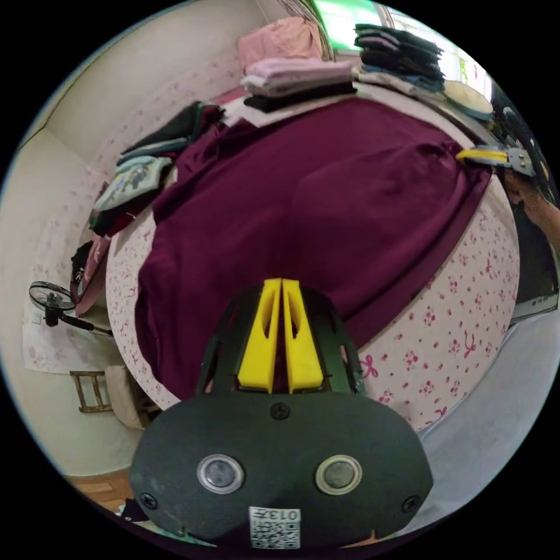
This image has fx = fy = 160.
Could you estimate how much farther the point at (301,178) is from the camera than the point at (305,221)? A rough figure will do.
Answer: 6 centimetres
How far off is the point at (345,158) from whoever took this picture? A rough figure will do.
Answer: 23 centimetres
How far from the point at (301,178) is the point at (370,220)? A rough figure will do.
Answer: 14 centimetres
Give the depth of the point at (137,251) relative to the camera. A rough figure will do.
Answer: 34 centimetres
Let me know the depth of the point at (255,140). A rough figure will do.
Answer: 31 centimetres
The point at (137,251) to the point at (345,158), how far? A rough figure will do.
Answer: 53 centimetres
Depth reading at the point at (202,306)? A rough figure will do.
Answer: 21 centimetres
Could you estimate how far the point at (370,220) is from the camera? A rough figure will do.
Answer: 18 centimetres
